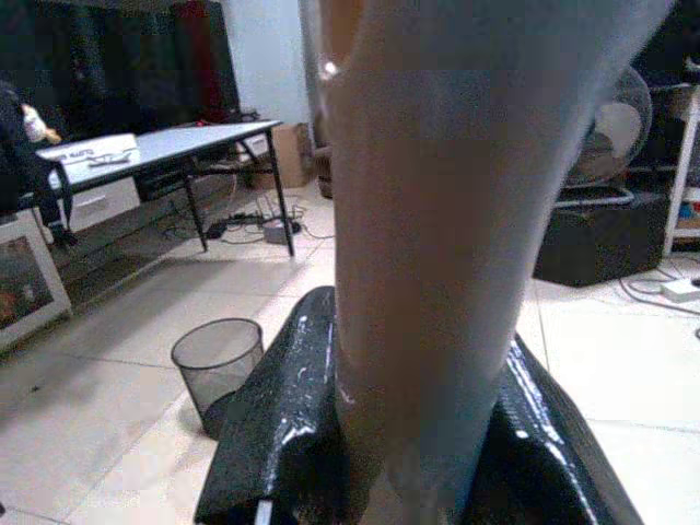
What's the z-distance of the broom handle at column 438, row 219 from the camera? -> 0.060 m from the camera.
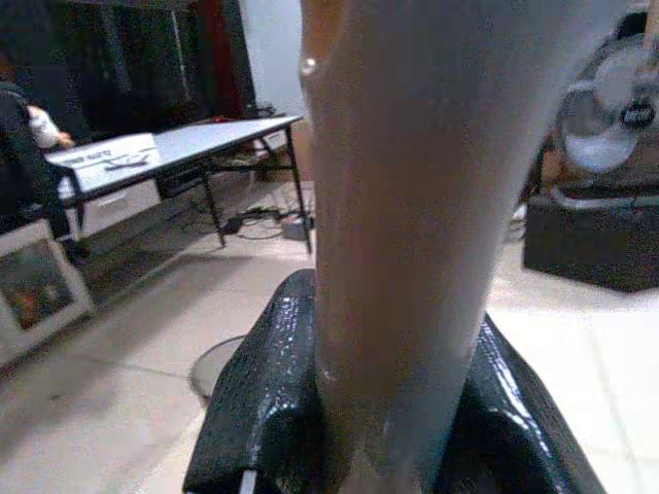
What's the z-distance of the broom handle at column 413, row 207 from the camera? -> 0.059 m from the camera.
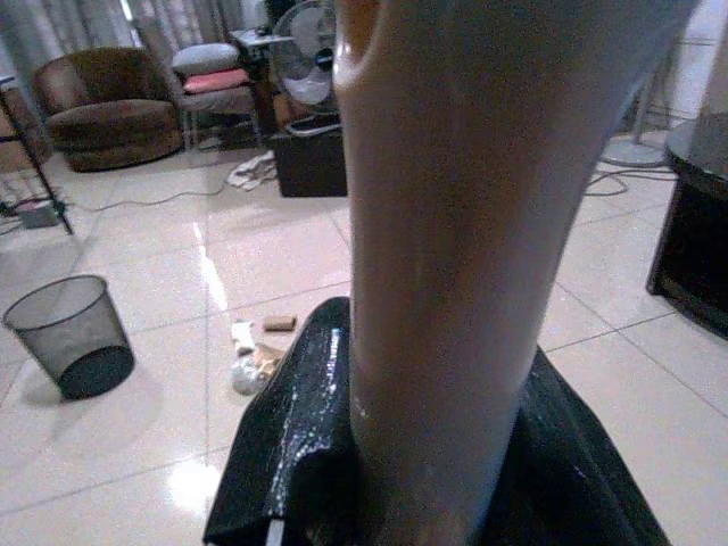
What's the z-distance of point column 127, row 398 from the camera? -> 1.129 m from the camera.
